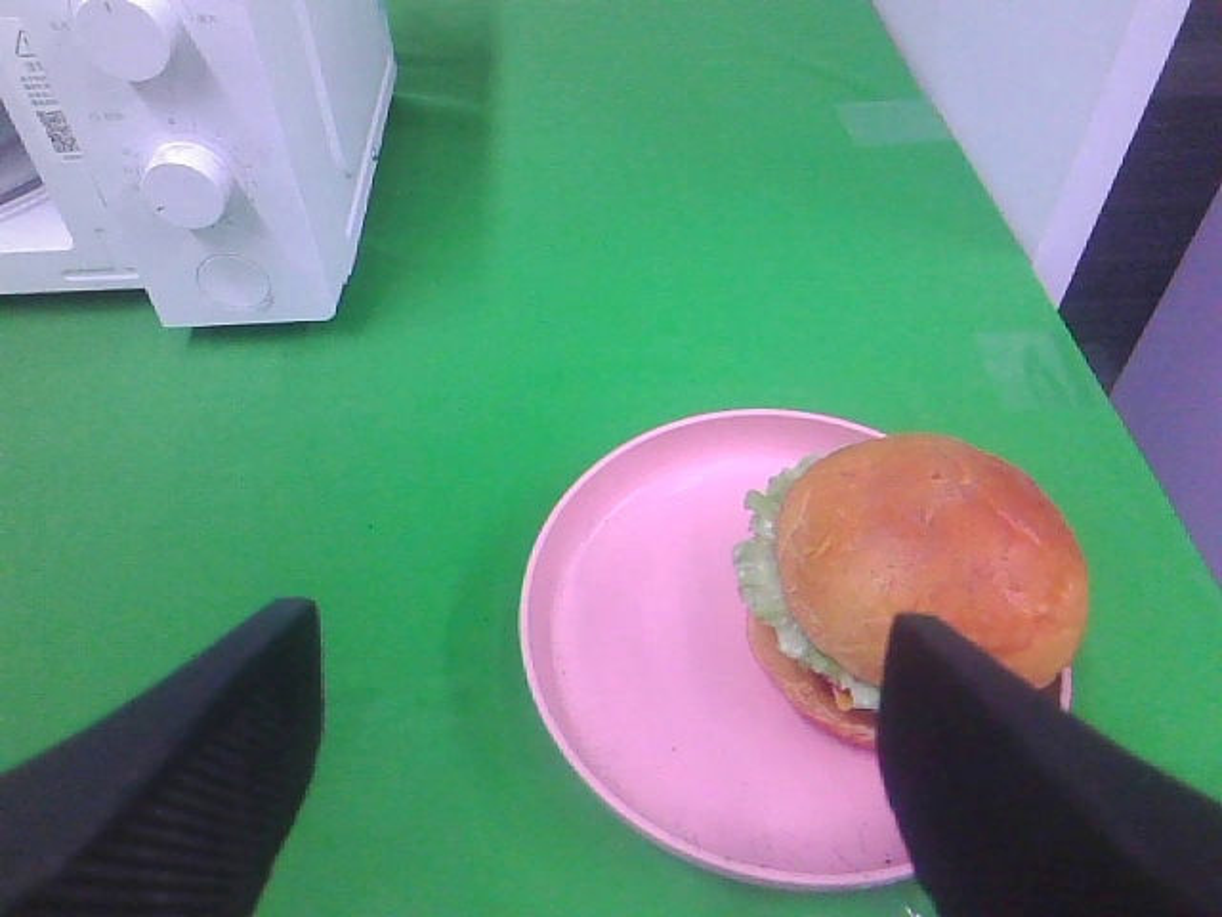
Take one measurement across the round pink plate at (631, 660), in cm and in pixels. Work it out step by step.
Actual span ≈ 19.5 cm
Opposite edges: (692, 416), (724, 874)
Span in pixels = √((724 − 692)² + (874 − 416)²) = 459 px
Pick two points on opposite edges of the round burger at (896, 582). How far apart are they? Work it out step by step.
Actual span ≈ 12.2 cm
Opposite edges: (749, 631), (1070, 525)
Span in pixels = √((1070 − 749)² + (631 − 525)²) = 338 px
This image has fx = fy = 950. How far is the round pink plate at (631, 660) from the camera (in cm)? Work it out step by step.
Distance from the camera = focal length × actual span ÷ span in pixels = 950 × 19.5 ÷ 459 = 40.4 cm
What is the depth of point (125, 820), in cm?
7.0
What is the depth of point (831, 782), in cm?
35.7
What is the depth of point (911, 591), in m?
0.31
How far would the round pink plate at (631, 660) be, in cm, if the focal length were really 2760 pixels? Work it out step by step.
Distance from the camera = focal length × actual span ÷ span in pixels = 2760 × 19.5 ÷ 459 = 117.3 cm
